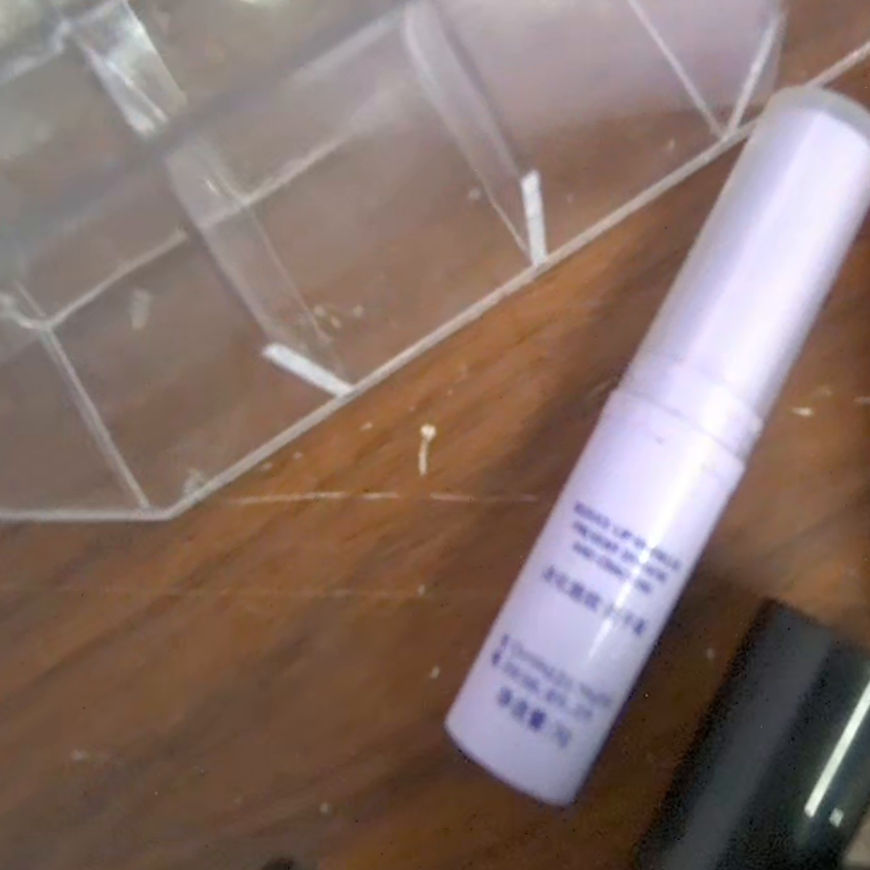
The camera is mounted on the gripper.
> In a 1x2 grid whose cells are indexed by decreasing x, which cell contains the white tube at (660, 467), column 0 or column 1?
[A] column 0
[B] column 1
A
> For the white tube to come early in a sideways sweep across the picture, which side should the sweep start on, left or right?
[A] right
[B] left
A
